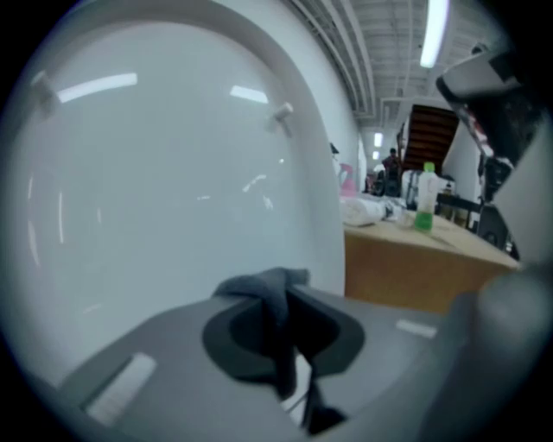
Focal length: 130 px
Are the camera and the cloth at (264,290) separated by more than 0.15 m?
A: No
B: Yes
A
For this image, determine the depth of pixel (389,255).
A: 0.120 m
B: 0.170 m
B
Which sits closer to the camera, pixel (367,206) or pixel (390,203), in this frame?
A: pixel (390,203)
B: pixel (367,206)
B
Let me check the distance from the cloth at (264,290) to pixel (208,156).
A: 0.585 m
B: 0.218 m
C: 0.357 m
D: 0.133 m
D
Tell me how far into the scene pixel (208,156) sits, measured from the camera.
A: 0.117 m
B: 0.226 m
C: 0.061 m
A
